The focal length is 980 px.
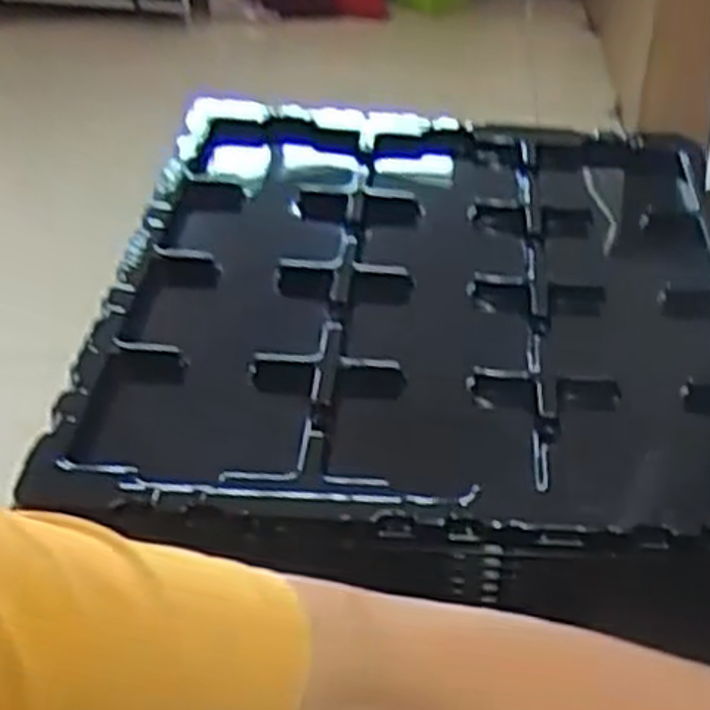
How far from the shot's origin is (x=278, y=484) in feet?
1.31

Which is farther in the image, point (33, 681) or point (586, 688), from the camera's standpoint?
point (586, 688)

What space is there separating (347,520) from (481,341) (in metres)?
0.18

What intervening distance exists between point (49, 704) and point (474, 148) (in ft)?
1.57

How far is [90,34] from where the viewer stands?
105.32 inches

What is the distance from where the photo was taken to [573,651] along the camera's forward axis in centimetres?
31.6

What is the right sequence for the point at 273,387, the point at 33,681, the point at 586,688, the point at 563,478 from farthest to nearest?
the point at 563,478 → the point at 273,387 → the point at 586,688 → the point at 33,681

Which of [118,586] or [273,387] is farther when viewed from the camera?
[273,387]

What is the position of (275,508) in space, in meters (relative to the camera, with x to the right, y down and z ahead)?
(-0.031, 0.062, 0.392)

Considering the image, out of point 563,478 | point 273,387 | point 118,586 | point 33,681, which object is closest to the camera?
point 33,681

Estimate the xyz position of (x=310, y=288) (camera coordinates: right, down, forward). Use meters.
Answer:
(-0.022, -0.033, 0.533)

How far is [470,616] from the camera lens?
33.0cm

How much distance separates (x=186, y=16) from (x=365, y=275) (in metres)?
2.26

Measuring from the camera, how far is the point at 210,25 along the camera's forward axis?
2.67 meters

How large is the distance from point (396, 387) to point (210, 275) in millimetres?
127

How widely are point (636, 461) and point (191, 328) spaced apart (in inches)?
10.00

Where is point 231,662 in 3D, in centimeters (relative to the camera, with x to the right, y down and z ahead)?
(-3.5, 8.6, 27.3)

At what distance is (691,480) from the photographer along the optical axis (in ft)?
1.74

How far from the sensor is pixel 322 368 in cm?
46.8

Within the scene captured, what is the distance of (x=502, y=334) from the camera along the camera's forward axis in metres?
0.53

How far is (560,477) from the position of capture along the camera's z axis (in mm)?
560

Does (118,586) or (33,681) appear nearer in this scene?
(33,681)
